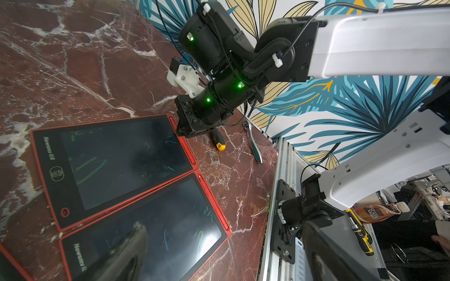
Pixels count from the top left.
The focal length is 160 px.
The width across the writing tablet near (102, 163) works out to 0.142 m.
The writing tablet near (102, 163) appears at a camera distance of 0.254 m.
